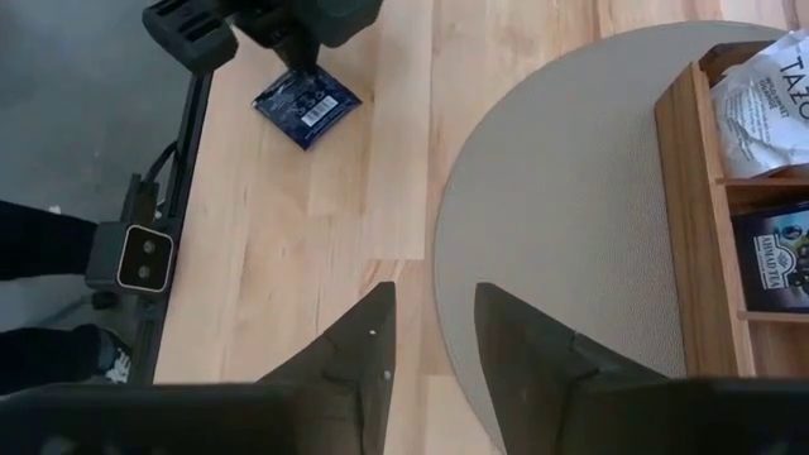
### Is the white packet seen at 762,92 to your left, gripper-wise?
no

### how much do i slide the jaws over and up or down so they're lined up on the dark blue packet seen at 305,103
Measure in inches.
Needs 3.6 in to the left and 1.4 in up to point at the dark blue packet seen at 305,103.

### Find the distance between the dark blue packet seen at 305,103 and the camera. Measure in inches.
Its depth is about 13.4 in.

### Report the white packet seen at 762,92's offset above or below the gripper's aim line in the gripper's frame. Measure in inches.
The gripper's vertical error to the white packet seen at 762,92, expressed in its own frame, is 1.9 in up.

